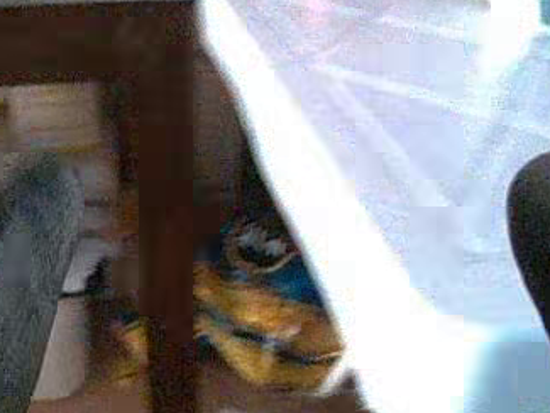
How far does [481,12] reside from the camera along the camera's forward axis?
467mm

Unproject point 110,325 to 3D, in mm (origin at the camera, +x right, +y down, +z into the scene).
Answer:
(-243, 175, 1027)

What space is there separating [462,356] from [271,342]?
70.9 cm

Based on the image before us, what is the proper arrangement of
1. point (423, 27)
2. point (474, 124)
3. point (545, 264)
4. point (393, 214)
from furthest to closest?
point (423, 27) > point (474, 124) > point (393, 214) > point (545, 264)

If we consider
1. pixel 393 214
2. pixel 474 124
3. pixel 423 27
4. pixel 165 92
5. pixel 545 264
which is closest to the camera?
pixel 545 264

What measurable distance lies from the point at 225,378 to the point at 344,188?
0.821m

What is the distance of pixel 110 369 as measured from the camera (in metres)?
1.028

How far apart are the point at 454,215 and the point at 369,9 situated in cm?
25.1

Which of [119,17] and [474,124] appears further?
[119,17]

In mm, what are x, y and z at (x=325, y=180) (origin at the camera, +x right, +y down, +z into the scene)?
(21, -11, 289)

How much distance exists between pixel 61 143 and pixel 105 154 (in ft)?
0.223

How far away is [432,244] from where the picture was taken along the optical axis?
0.240 meters

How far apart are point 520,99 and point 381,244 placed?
0.504 feet

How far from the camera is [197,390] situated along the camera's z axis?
828mm

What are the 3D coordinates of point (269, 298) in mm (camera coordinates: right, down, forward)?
(-7, 119, 910)

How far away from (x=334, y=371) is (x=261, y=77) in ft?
1.984

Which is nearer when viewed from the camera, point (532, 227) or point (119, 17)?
point (532, 227)

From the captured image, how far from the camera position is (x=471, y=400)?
0.704 feet

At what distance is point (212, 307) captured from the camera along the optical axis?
930mm

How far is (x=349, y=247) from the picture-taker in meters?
0.268

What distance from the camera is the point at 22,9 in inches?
19.54

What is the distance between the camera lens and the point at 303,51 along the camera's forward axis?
394 millimetres

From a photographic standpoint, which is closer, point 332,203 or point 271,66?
point 332,203
